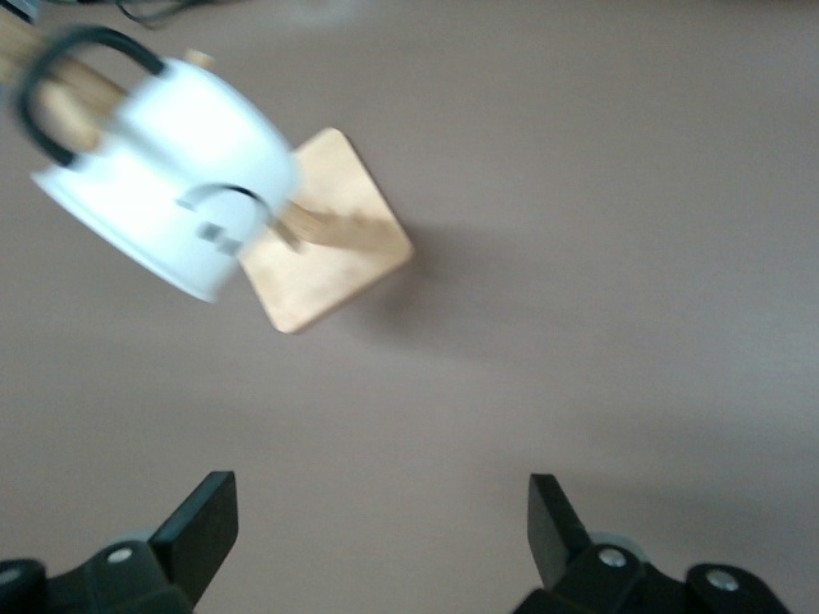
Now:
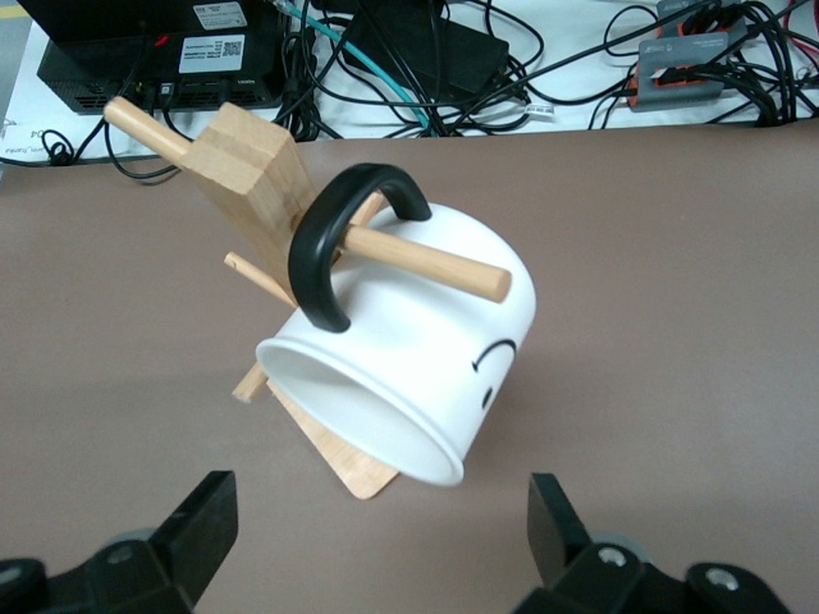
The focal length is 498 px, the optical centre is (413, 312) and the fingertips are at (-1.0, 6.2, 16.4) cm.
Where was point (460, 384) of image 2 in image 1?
[180, 224]
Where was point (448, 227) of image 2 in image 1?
[183, 83]
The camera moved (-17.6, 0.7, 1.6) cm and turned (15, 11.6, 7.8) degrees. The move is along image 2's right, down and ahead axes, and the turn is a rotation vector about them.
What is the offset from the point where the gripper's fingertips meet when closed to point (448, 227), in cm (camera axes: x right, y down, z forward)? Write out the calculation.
Match in image 1: (183, 83)
Lens distortion: small
Corrected for the turn = (183, 83) rotated by (-15, -11.6, -7.8) degrees = (48, 249)
Disparity in x = 48 - 448 = -400 px
Pixels from centre = 48 - 413 = -365 px
Depth = (focal length × move right - pixels from centre × move ahead) / disparity = (498 × (-17.6) - (-365) × 1.6) / (-400) = (-8764.8 - (-584)) / (-400) = -8180.8 / (-400) = 20.5 cm
Right of the camera = (x - centre x) × depth / focal length = (448 - 413) × 20.5 / 498 = 1.4 cm
Down from the camera = (y - centre y) × depth / focal length = (227 - 312) × 20.5 / 498 = -3.5 cm
From the fingertips = (right, down, depth) - fingertips = (1.4, -3.5, 20.5) - (-1.0, 6.2, 16.4) = (2.4, -9.7, 4.1) cm
Between the fingers? no
